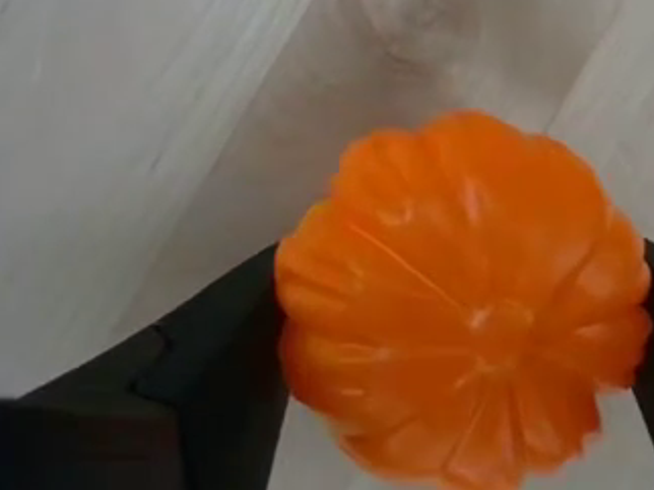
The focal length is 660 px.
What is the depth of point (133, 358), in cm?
6.6
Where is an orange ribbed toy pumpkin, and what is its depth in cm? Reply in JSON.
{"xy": [464, 299], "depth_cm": 7.9}
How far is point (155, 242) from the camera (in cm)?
10.6
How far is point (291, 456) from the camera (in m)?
0.109
